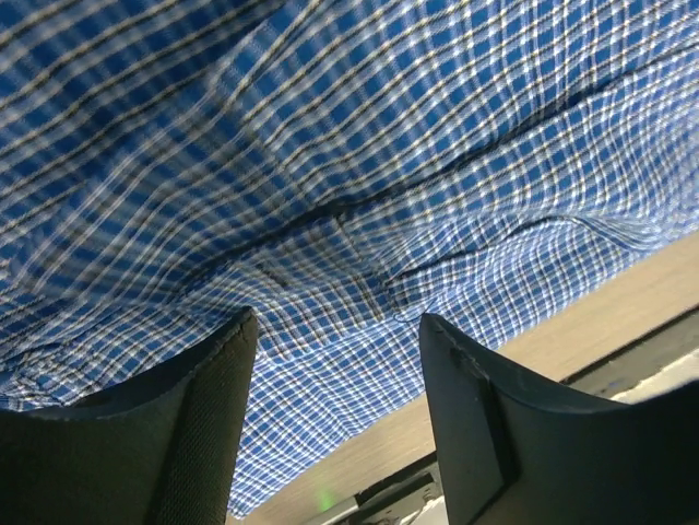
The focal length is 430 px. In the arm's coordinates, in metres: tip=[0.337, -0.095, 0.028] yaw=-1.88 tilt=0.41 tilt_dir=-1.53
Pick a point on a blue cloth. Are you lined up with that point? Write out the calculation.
Blue cloth: at (345, 168)
Where the gripper would land: (340, 317)
Gap right in the picture ≈ 0.001 m
Gap up in the picture ≈ 0.060 m
Picture right, in the arm's axes = (cos(yaw), sin(yaw)) = (cos(-1.88), sin(-1.88)) = (-0.304, -0.953)
Picture up, in the arm's axes = (-sin(yaw), cos(yaw)) = (0.953, -0.304)
Move = gap right · picture right + gap up · picture up = 0.001 · (-0.304, -0.953) + 0.060 · (0.953, -0.304) = (0.057, -0.019) m
Target = tip + move = (0.337, -0.095) + (0.057, -0.019) = (0.394, -0.114) m
Distance to move = √(0.057² + (-0.019)²) = 0.060 m
Lined up (within 0.02 m)? 0.060 ≥ 0.02, so no
